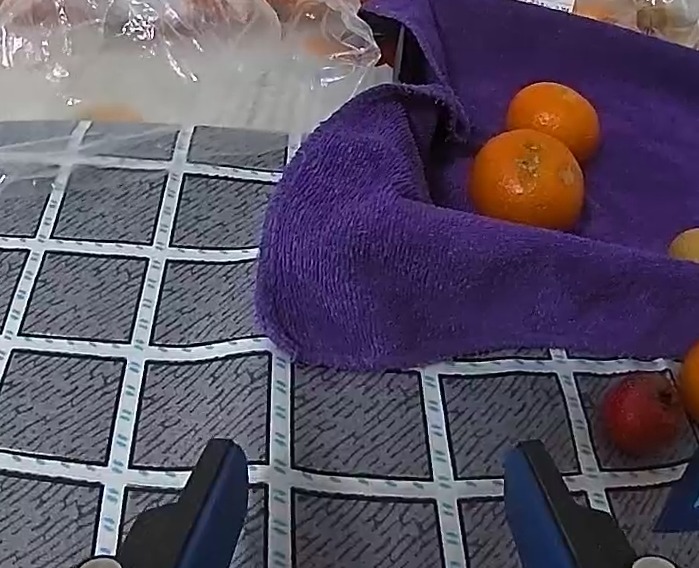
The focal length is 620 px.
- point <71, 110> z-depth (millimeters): 227
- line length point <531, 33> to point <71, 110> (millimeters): 234
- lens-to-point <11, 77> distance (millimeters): 221
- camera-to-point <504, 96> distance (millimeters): 283
